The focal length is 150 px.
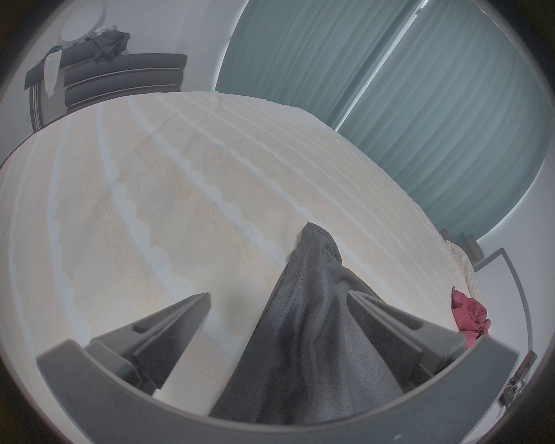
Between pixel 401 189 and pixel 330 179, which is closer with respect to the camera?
pixel 330 179

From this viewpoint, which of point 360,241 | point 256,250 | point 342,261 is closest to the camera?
point 256,250

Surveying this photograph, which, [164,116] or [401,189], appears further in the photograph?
[401,189]

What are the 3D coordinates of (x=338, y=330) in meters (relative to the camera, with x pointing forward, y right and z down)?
(0.098, 0.049, 0.087)

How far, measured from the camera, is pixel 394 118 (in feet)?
2.656

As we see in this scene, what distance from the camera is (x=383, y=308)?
0.198ft

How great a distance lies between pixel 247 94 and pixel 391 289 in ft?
6.264

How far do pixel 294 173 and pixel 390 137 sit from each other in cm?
123.8

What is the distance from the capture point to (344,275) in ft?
0.449

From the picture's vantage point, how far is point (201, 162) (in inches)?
6.52

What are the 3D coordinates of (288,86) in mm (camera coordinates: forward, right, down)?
(1084, 108, -1235)

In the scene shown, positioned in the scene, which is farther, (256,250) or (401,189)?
(401,189)

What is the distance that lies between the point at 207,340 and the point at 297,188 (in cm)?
19.9

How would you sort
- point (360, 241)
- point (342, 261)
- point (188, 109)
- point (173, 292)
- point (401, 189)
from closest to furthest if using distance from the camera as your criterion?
point (173, 292) < point (342, 261) < point (360, 241) < point (188, 109) < point (401, 189)

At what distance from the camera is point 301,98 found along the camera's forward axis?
1090 millimetres

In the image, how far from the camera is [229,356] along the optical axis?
72mm

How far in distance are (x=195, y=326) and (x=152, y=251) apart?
6.1cm

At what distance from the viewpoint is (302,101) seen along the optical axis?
1106 mm

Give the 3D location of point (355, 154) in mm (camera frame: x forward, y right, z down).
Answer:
(615, 365, -313)

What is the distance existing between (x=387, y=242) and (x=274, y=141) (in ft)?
0.987

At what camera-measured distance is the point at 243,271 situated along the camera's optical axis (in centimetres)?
11.2

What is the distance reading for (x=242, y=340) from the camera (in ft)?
0.267

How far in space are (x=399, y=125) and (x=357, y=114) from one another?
349mm
